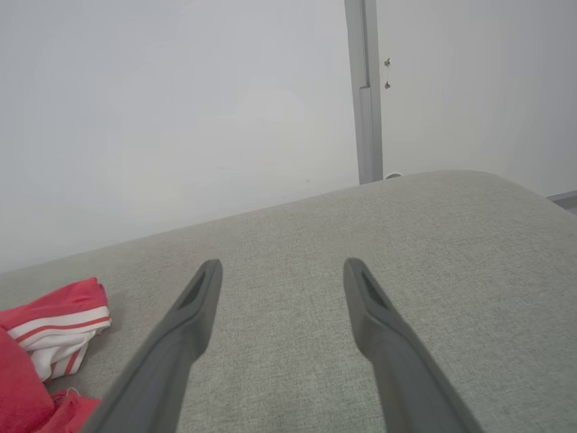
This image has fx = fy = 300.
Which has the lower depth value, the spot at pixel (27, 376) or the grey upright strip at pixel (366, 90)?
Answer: Going with the spot at pixel (27, 376).
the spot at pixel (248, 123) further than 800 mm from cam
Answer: No.
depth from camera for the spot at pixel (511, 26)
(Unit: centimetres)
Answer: I'd say 58 cm.
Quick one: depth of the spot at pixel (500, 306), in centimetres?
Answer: Around 21 cm.
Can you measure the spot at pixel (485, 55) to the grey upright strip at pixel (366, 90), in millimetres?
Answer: Around 253 mm, point to point.
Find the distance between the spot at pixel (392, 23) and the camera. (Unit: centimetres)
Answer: 54 cm.
